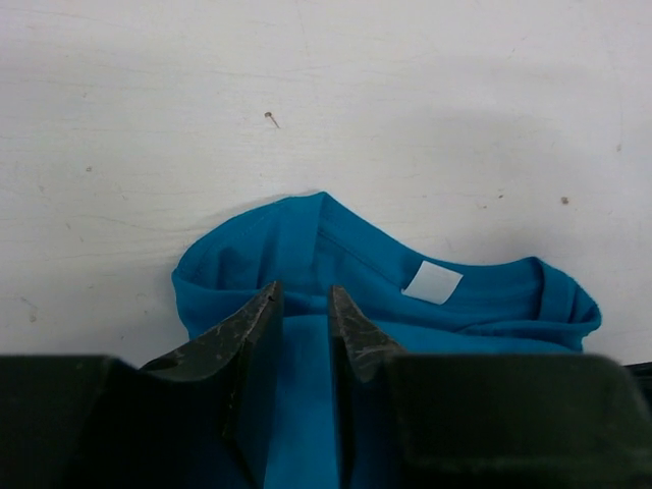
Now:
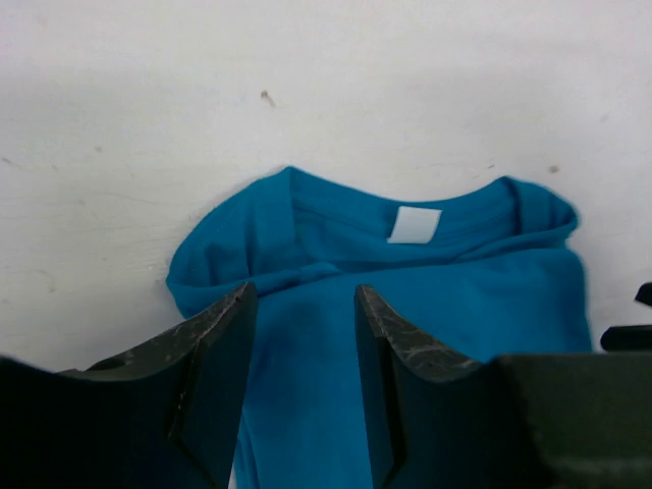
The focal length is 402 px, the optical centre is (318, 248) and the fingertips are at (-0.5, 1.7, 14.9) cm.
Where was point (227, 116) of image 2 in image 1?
[230, 136]
